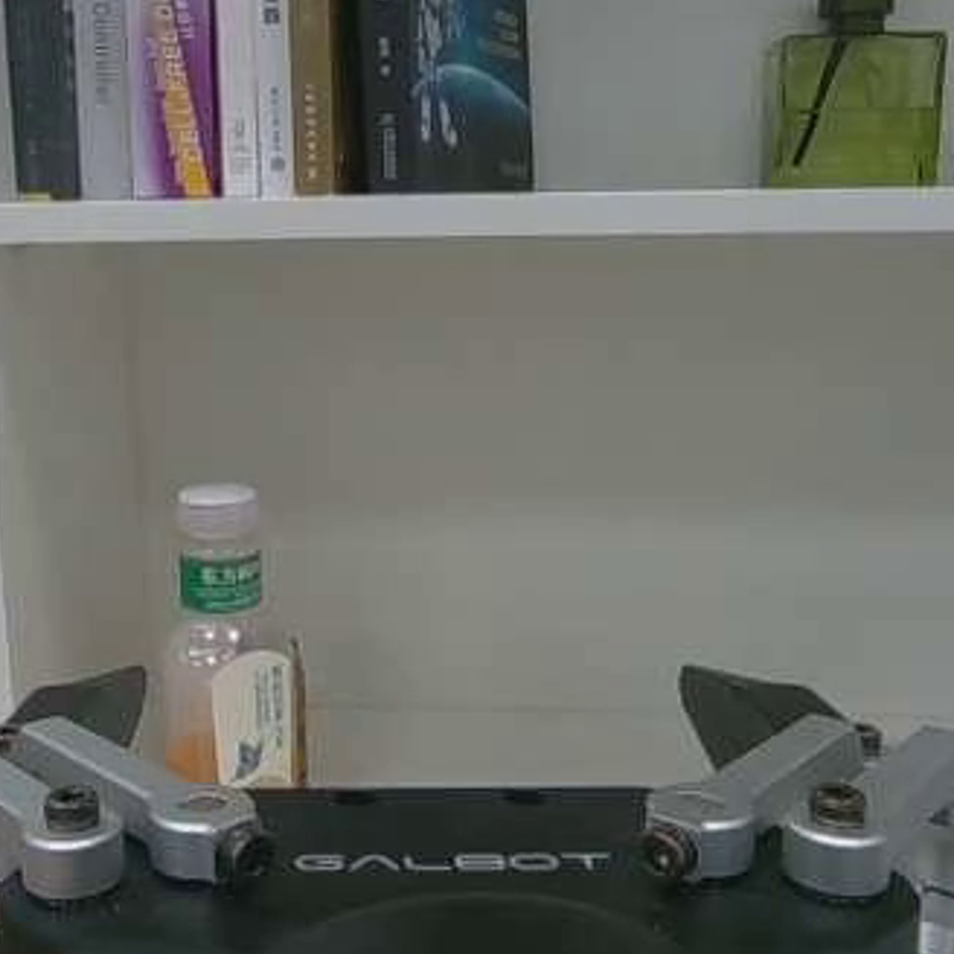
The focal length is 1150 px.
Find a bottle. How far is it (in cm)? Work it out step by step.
Position in the image: (871, 132)
Opposite edges: (771, 82), (943, 87)
Span in pixels = sqrt((943 - 771)**2 + (87 - 82)**2) = 172 px
True span ~ 9.5 cm
Distance = focal length * true span / span in pixels = 1150 * 9.5 / 172 = 63.5 cm
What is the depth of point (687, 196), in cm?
47.7
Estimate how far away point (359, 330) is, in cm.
74.5
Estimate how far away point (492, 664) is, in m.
0.78
